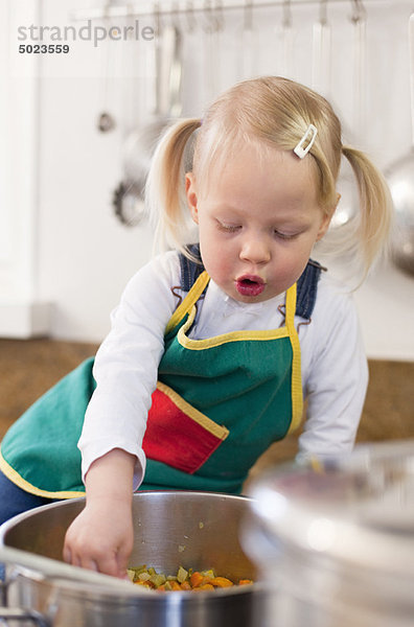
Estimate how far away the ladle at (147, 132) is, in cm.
130.1
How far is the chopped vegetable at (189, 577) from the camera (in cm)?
62.1
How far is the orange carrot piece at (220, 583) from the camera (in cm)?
61.8
